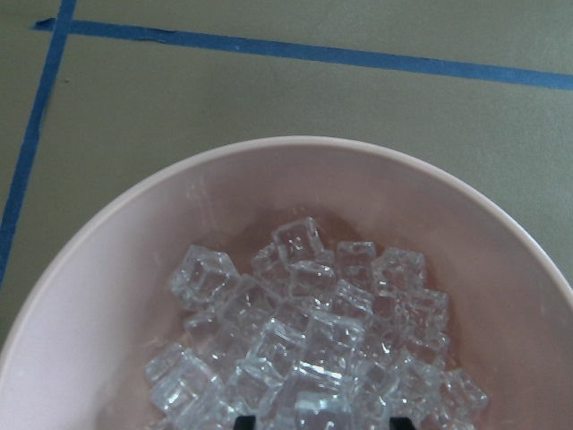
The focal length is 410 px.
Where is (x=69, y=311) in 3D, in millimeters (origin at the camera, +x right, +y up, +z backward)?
(-80, -36, -151)

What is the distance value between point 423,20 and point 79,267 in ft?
0.803

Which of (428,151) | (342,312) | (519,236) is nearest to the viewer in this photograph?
(519,236)

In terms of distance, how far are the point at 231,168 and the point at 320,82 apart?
0.127 metres

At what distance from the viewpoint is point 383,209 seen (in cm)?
17.8

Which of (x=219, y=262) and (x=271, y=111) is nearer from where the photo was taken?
(x=219, y=262)

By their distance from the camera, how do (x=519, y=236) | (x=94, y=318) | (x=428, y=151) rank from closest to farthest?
(x=519, y=236) → (x=94, y=318) → (x=428, y=151)

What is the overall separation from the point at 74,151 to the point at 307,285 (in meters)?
0.165

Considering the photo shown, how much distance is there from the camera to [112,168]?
0.248 m

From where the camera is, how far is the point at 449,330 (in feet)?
0.635

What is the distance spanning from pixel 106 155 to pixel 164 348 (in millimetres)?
122

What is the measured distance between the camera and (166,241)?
179 mm

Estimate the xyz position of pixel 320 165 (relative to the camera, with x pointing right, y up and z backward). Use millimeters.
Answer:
(13, 19, -161)

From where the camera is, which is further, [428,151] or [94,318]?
[428,151]

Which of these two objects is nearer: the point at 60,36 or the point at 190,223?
the point at 190,223

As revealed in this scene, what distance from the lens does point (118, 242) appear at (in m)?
0.154

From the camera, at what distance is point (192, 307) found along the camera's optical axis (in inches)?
7.61

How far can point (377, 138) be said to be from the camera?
250 mm

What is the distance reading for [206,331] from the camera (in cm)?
19.0

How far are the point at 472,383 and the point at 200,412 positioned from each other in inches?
4.81

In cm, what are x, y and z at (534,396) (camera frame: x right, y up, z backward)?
(9.5, -7.0, -15.9)

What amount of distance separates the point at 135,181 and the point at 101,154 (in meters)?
0.027

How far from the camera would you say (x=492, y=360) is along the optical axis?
0.584ft
